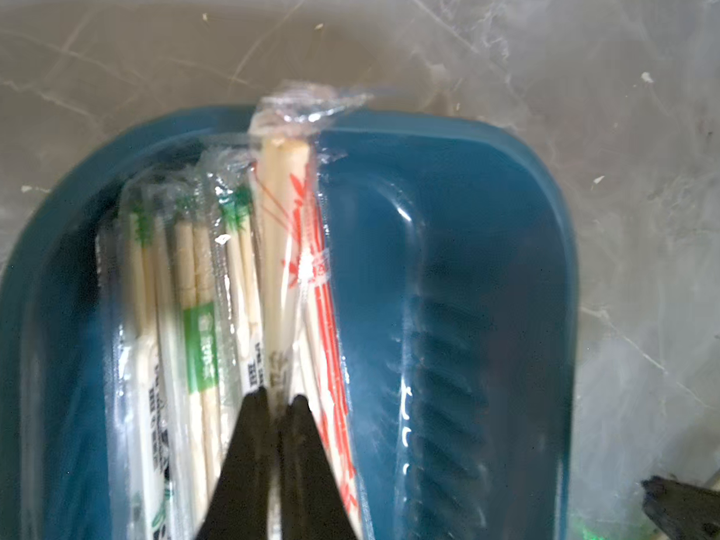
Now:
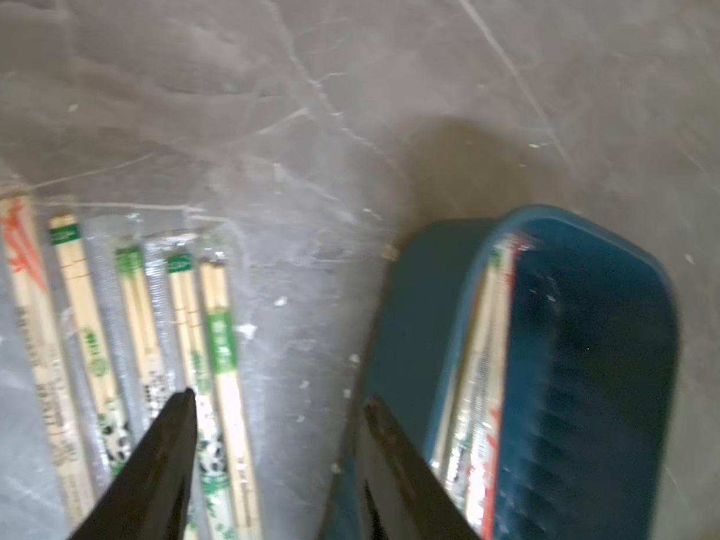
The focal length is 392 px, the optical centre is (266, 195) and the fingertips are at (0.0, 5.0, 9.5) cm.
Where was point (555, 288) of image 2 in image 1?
[407, 199]
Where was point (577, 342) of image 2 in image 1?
[455, 271]
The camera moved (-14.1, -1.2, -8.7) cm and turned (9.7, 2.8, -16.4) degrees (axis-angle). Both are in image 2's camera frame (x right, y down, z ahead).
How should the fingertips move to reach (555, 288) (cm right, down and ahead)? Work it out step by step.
Match in image 1: (407, 199)
Lens distortion: small
With the camera's turn undone = (407, 199) rotated by (-9.7, -2.8, 16.4) degrees = (373, 302)
Parallax in x = 373 - 555 = -182 px
Pixels from centre = 373 - 266 = 107 px
Depth = (focal length * move right - pixels from centre * move ahead) / parallax = (392 * (-14.1) - 107 * (-8.7)) / (-182) = (-5527.2 - (-930.9)) / (-182) = -4596.3 / (-182) = 25.3 cm
Right of the camera ≈ 18.7 cm
Down from the camera ≈ 5.6 cm
Offset = (right, down, depth) - fingertips = (18.7, 5.6, 25.3) - (0.0, 5.0, 9.5) = (18.7, 0.6, 15.8) cm
Would closing now pinch that exact spot? no
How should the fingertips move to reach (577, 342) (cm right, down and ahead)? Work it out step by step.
Match in image 1: (455, 271)
Lens distortion: small
With the camera's turn undone = (455, 271) rotated by (-9.7, -2.8, 16.4) degrees = (403, 390)
Parallax in x = 403 - 577 = -174 px
Pixels from centre = 403 - 266 = 137 px
Depth = (focal length * move right - pixels from centre * move ahead) / parallax = (392 * (-14.1) - 137 * (-8.7)) / (-174) = (-5527.2 - (-1191.9)) / (-174) = -4335.3 / (-174) = 24.9 cm
Right of the camera ≈ 19.8 cm
Down from the camera ≈ 8.8 cm
Offset = (right, down, depth) - fingertips = (19.8, 8.8, 24.9) - (0.0, 5.0, 9.5) = (19.8, 3.8, 15.4) cm
Would closing now pinch that exact spot? no
